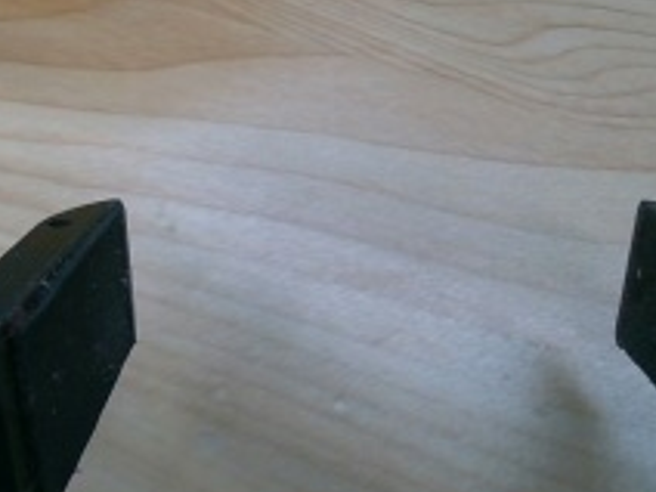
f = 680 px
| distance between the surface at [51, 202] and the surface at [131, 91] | 1.2 inches |
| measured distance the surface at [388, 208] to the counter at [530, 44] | 2.1 inches |
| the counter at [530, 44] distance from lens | 5.9 inches |
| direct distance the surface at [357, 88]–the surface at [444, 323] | 2.2 inches |
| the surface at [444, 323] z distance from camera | 4.7 inches |
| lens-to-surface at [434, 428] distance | 4.4 inches |
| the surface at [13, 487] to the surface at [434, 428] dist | 2.7 inches |
